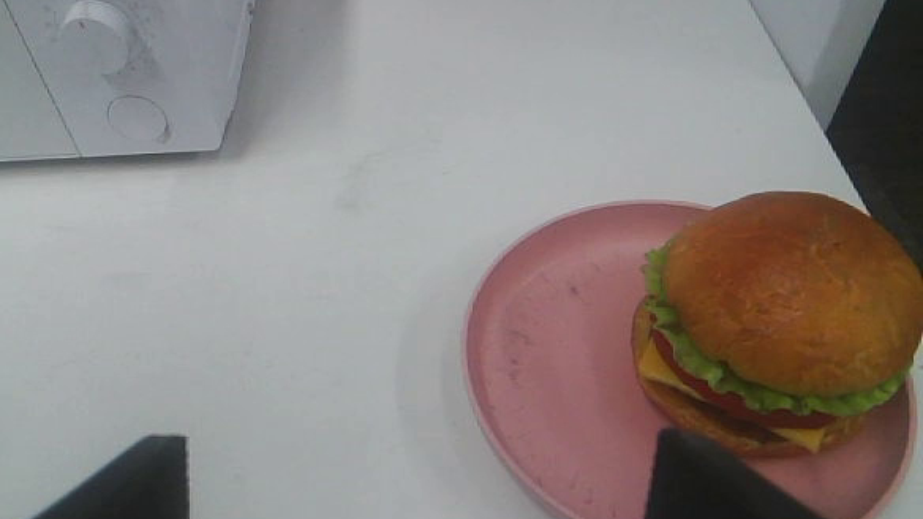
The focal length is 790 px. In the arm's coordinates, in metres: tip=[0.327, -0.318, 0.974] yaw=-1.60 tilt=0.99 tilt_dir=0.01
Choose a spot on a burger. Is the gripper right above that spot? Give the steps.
Burger: at (781, 323)
Where the gripper would land: below the image
Error right in the image ≈ 0.136 m
Error up in the image ≈ 0.121 m
Image right, in the arm's axes = (cos(yaw), sin(yaw)) = (cos(-1.60), sin(-1.60)) = (-0.029, -1.000)
Image up, in the arm's axes = (-sin(yaw), cos(yaw)) = (1.000, -0.029)
Move = error right × image right + error up × image up = 0.136 × (-0.029, -1.000) + 0.121 × (1.000, -0.029) = (0.117, -0.140) m
New position = tip + move = (0.327, -0.318) + (0.117, -0.140) = (0.444, -0.458) m
Length of the move = √(0.117² + (-0.140)²) = 0.182 m
Lined up (within 0.02 m)? 0.182 ≥ 0.02, so no
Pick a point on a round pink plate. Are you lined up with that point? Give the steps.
Round pink plate: at (560, 394)
Where the gripper would land: below the image
Error right in the image ≈ 0.066 m
Error up in the image ≈ 0.145 m
Image right, in the arm's axes = (cos(yaw), sin(yaw)) = (cos(-1.60), sin(-1.60)) = (-0.029, -1.000)
Image up, in the arm's axes = (-sin(yaw), cos(yaw)) = (1.000, -0.029)
Move = error right × image right + error up × image up = 0.066 × (-0.029, -1.000) + 0.145 × (1.000, -0.029) = (0.143, -0.070) m
New position = tip + move = (0.327, -0.318) + (0.143, -0.070) = (0.470, -0.388) m
Length of the move = √(0.143² + (-0.070)²) = 0.159 m
Lined up (within 0.02 m)? 0.159 ≥ 0.02, so no
